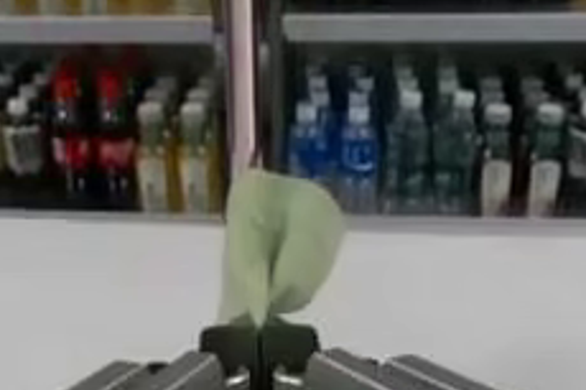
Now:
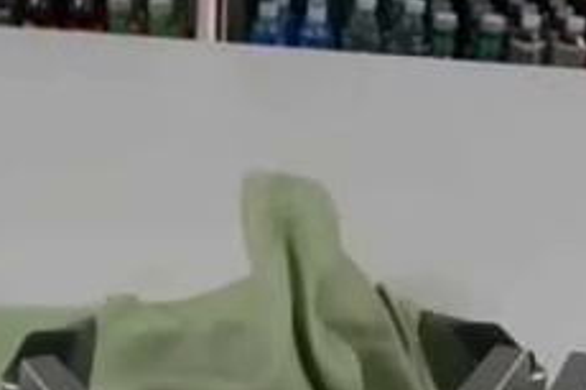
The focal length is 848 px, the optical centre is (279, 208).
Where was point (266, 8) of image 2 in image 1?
[304, 111]
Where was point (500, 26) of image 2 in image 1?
[558, 116]
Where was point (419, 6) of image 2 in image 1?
[468, 99]
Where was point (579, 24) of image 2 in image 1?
out of view
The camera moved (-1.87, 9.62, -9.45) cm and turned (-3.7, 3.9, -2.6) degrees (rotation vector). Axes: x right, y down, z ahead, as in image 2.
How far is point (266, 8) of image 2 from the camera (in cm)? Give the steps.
In image 1: (304, 111)
Lens distortion: small
Corrected for the turn = (304, 111) rotated by (3.7, -3.9, 2.6) degrees = (252, 55)
Parallax in y = 55 - 8 = 47 px
Pixels from centre = 55 - 208 = -153 px
Depth = (focal length · move down - pixels from centre · move ahead) / parallax = (848 · 9.62 - (-153) · (-9.45)) / 47 = (8157.76 - 1445.85) / 47 = 6711.91 / 47 = 142.8 cm
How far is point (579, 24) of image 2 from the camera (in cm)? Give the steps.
In image 1: out of view, so can't triangulate
Depth ≈ 140.0 cm
